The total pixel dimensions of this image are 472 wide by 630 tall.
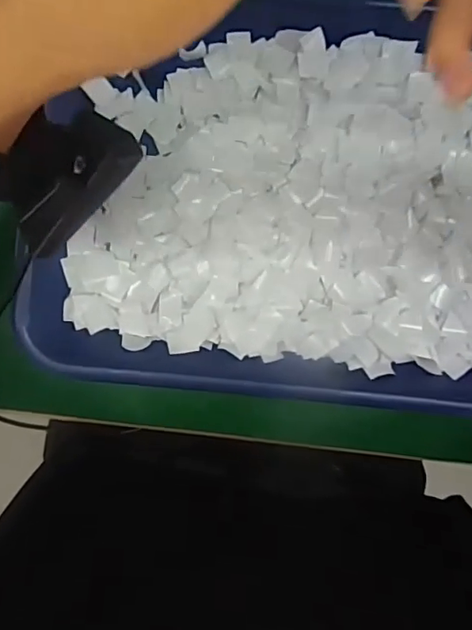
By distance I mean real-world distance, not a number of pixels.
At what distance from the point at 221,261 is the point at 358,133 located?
0.120 metres

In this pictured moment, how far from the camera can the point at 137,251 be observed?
35.1 cm

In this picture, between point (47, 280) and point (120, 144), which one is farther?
point (47, 280)

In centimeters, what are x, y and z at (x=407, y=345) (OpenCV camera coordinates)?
(11.3, 1.9, 36.4)

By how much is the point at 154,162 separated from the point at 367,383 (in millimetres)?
200

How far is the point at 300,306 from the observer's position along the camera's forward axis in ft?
1.161

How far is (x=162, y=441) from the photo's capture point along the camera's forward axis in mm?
382

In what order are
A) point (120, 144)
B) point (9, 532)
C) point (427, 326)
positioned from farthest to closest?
point (427, 326) > point (9, 532) > point (120, 144)

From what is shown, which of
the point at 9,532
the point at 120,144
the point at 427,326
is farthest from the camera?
the point at 427,326

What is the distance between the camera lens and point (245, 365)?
355 millimetres

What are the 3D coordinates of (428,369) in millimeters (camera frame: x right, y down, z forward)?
(126, 35, 365)

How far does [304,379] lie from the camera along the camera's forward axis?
1.165 ft

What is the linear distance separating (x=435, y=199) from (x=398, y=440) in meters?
0.174

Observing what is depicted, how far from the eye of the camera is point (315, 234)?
348 millimetres

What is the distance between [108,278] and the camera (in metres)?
0.352

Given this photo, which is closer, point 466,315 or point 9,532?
point 9,532

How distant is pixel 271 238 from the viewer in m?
0.350

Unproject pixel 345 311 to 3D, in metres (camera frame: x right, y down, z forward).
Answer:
(0.071, -0.004, 0.357)

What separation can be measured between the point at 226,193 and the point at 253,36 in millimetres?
102

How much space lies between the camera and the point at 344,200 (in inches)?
13.54

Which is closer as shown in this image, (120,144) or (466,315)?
(120,144)

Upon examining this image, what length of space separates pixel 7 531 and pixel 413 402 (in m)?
0.260

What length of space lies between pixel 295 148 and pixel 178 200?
0.082 metres
